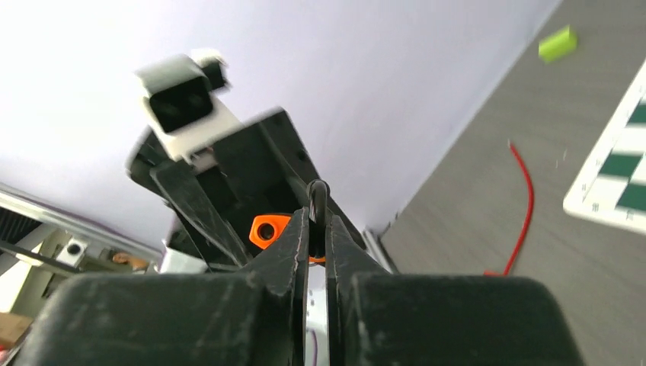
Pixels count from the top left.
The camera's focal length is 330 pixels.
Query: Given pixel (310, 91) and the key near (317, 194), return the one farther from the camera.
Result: Pixel (310, 91)
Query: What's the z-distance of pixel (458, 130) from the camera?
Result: Around 0.792 m
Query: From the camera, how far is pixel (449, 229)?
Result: Around 0.608 m
